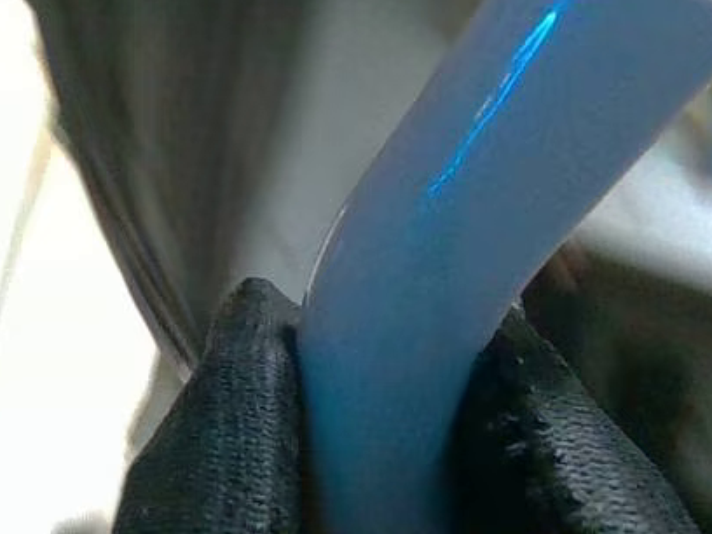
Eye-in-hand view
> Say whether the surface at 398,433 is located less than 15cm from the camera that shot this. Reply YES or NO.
YES
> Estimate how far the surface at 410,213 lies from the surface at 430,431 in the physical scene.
about 2.3cm
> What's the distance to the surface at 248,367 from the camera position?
about 6.9cm
